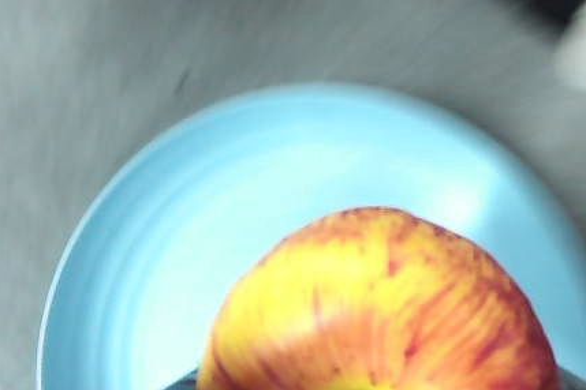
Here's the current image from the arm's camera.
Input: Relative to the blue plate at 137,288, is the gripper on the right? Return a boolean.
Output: true
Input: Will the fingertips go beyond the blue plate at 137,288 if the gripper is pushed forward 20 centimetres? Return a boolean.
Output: true
